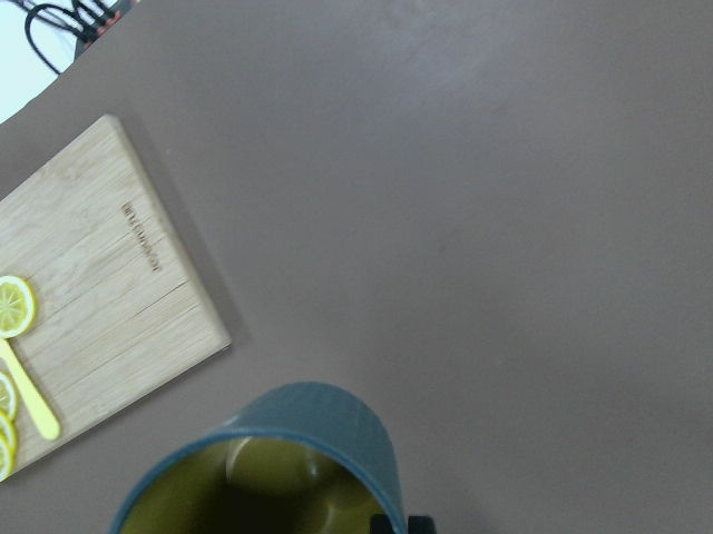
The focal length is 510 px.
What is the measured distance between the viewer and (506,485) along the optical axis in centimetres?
38.3

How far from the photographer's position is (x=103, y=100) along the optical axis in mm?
490

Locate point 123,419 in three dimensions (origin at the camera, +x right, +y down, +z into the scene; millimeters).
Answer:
(-222, 147, 487)

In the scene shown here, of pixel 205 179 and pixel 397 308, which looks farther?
pixel 205 179

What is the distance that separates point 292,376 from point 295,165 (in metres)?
0.18

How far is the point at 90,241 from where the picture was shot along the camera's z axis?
0.47m

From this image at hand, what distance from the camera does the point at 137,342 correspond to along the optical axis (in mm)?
461

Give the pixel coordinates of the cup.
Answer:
(280, 461)

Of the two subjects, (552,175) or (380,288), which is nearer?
(552,175)

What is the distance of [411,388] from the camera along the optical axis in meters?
0.40

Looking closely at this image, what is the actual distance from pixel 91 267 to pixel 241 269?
147 mm

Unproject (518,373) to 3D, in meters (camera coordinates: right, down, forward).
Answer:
(0.118, 0.080, 0.379)

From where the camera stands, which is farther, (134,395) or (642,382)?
(134,395)

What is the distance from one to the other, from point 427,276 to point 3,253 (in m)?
0.42

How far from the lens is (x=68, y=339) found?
48.5 centimetres

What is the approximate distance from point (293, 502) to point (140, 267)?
0.29 m

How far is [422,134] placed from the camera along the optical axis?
39.9 centimetres

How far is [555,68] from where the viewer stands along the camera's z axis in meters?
0.37
